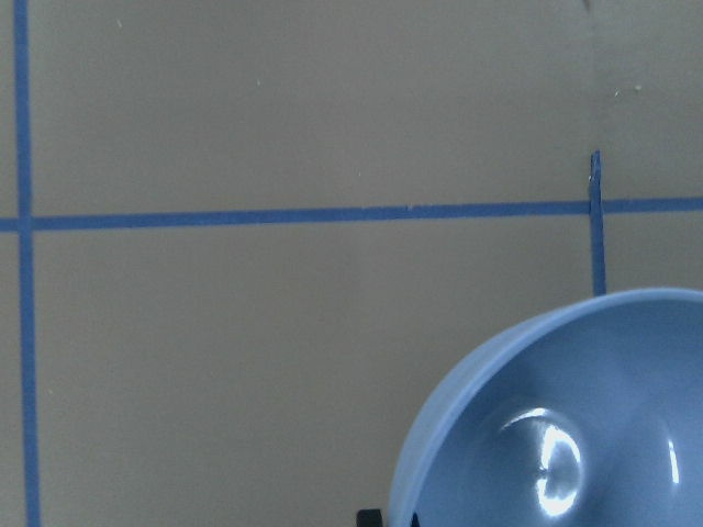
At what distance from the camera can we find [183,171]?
1.172 feet

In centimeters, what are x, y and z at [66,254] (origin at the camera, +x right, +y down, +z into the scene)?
(-19.7, -0.8, 35.2)

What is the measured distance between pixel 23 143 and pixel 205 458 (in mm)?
253

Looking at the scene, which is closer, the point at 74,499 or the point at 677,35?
the point at 74,499

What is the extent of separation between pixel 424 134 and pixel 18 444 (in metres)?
0.35

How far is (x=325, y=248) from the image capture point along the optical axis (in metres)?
0.36

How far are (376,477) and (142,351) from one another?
7.24 inches

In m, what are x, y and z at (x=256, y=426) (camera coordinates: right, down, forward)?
(-0.066, 0.111, 0.353)

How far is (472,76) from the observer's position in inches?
14.39

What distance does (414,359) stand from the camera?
35.9cm

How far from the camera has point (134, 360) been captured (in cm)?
35.1

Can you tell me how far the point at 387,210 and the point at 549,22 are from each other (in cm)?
18.1

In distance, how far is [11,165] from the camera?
35.3 centimetres

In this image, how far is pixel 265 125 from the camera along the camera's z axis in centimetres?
36.0

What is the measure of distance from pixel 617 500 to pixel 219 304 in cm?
25.9

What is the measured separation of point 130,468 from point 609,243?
371 millimetres

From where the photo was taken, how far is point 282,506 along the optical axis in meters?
0.35

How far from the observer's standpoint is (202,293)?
355 millimetres

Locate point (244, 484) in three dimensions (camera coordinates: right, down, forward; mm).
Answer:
(-74, 151, 352)
